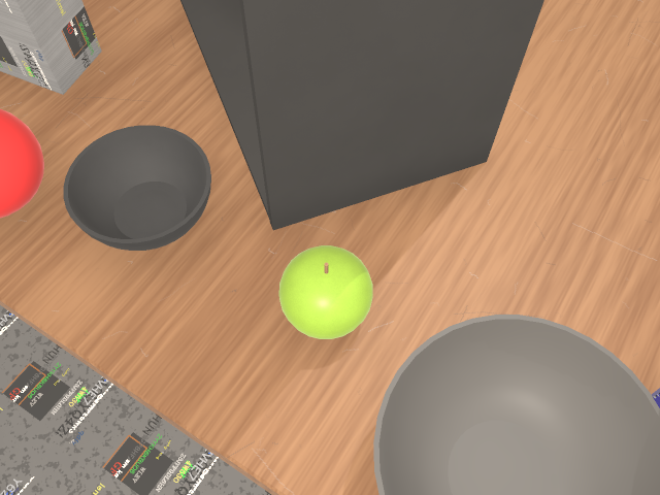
The spot at <554, 55> — depth in m? A rough figure will do.
=> about 0.58 m
Need the farther of the bowl located at <138, 187> and the spot at <51, 380> from the camera.
=> the spot at <51, 380>
How distant is the bowl located at <138, 187> from the spot at <51, 380> in m? A rough figure will do.
=> about 0.73 m
Depth ordering question: the spot at <150, 436> in front of the spot at <225, 225> relative to the camera? Answer yes or no.
=> no
What's the depth to the spot at <387, 453> in m? A rough figure will do.
=> about 0.36 m
Is the spot at <332, 189> less than 0.7 m away from where the picture was taken? Answer yes or no.
=> yes
Camera-to-spot at <341, 205> range in m? A rough figure will do.
=> about 0.49 m
Compute the norm of the vector from the spot at <332, 189> to the spot at <554, 55>. (Unit: m) A rough figure will do.
=> about 0.26 m
